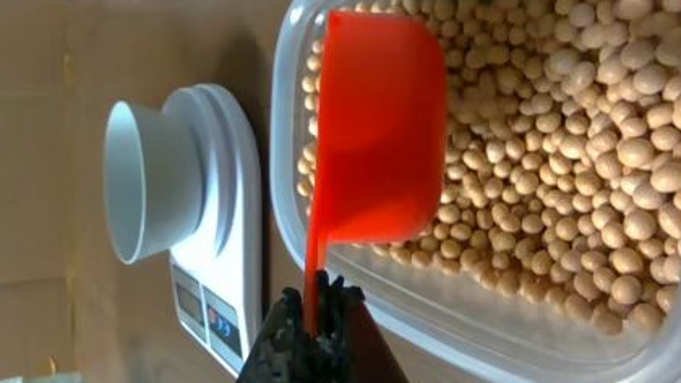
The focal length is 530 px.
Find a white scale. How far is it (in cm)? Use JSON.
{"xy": [216, 258], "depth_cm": 39.0}
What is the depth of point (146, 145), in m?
0.346
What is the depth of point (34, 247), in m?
1.070
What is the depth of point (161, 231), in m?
0.356
